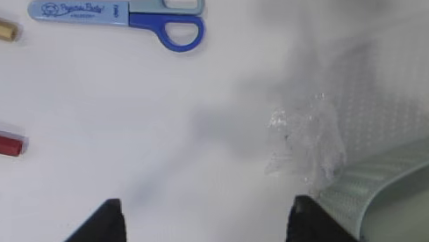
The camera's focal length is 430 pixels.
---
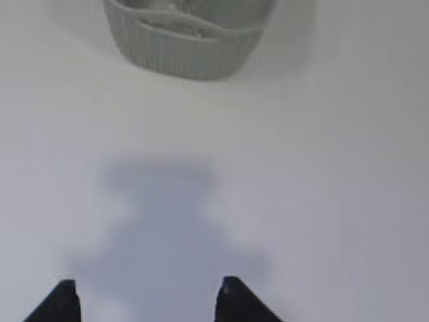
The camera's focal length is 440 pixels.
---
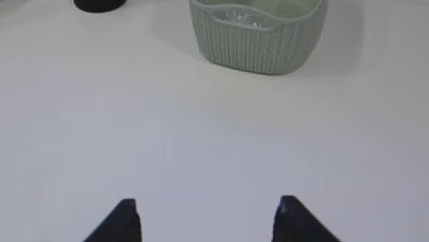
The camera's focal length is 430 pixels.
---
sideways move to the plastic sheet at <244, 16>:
Right by 4.9 cm
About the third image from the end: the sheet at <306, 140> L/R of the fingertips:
Right
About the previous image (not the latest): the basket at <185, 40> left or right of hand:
Right
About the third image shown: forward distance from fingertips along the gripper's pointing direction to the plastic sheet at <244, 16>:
36.0 cm
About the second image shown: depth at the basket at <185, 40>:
37.2 cm
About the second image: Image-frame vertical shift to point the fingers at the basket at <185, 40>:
Up
